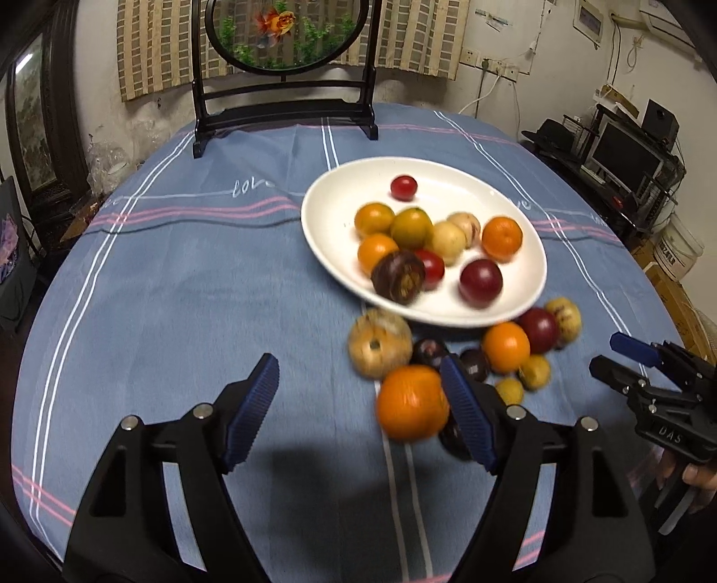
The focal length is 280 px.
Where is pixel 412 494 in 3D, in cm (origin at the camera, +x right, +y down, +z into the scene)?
(3.3, 12.8, 13.1)

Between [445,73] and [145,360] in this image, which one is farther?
[445,73]

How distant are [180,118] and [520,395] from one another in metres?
1.414

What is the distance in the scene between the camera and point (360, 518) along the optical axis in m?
0.118

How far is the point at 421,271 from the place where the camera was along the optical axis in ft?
0.654

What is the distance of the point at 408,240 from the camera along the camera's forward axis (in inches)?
8.90

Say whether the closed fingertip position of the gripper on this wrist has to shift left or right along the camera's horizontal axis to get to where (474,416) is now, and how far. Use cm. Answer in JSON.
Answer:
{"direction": "right", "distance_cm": 3.8}

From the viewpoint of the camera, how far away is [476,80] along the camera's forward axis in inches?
36.90

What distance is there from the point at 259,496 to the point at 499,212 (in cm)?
37.0

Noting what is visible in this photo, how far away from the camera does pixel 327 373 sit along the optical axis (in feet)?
0.600

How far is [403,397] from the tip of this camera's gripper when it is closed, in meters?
0.037

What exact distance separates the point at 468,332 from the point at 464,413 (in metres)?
0.140

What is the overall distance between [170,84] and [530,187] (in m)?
1.290

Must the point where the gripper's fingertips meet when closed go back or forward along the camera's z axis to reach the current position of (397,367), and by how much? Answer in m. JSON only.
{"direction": "forward", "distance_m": 0.036}

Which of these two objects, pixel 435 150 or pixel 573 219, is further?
pixel 435 150

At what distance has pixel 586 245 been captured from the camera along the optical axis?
1.032 feet

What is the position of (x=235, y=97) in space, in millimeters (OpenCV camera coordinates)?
(-523, -790, 885)

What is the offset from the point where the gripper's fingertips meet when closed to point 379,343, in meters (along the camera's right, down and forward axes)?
(0.014, 0.002, 0.039)

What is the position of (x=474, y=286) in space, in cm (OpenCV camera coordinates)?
(9.4, 0.2, 20.9)

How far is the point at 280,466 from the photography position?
0.448 ft

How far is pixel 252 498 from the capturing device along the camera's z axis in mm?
119

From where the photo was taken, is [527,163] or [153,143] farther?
[153,143]

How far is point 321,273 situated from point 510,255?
0.617 ft

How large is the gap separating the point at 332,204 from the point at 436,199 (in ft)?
0.438

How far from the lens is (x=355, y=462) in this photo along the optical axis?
0.473 feet

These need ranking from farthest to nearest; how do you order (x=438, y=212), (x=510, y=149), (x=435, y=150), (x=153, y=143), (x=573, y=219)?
(x=153, y=143) > (x=510, y=149) > (x=435, y=150) > (x=573, y=219) > (x=438, y=212)

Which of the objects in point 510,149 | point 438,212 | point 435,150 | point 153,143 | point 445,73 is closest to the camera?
point 438,212
